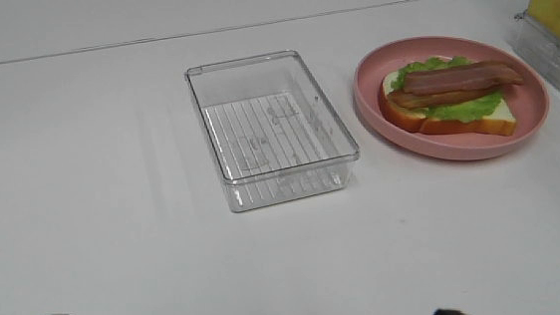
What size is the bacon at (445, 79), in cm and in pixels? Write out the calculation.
Real span ≈ 13.2 cm
Opposite edges: (404, 85), (516, 70)
Span in the image = √((516 - 404)² + (85 - 70)²) = 113 px
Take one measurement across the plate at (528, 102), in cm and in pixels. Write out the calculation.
Real span ≈ 20.5 cm
Opposite edges: (355, 98), (548, 98)
Span in the image = 548 - 355 = 193 px
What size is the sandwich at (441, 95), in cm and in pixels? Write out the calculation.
Real span ≈ 13.1 cm
Opposite edges: (379, 94), (502, 96)
Span in the image = √((502 - 379)² + (96 - 94)²) = 123 px
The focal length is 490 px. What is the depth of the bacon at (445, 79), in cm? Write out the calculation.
Depth = focal length × real span / span in the image = 490 × 13.2 / 113 = 57.2 cm
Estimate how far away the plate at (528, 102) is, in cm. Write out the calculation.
Depth = focal length × real span / span in the image = 490 × 20.5 / 193 = 52.0 cm
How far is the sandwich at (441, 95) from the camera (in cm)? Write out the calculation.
Depth = focal length × real span / span in the image = 490 × 13.1 / 123 = 52.2 cm
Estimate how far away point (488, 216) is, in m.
0.469
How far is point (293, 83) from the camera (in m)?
0.583
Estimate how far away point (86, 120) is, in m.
0.571
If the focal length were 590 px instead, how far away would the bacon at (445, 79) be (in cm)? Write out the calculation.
Depth = focal length × real span / span in the image = 590 × 13.2 / 113 = 68.9 cm
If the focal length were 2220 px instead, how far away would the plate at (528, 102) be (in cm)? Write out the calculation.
Depth = focal length × real span / span in the image = 2220 × 20.5 / 193 = 235.8 cm
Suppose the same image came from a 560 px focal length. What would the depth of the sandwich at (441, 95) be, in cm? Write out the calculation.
Depth = focal length × real span / span in the image = 560 × 13.1 / 123 = 59.6 cm
